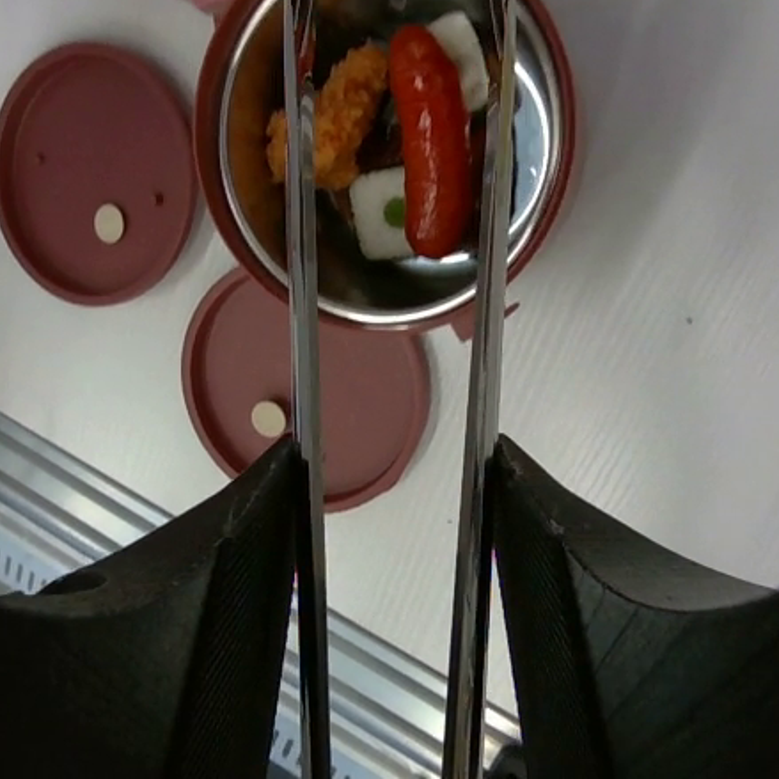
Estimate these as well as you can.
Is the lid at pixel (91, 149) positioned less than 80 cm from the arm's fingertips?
Yes
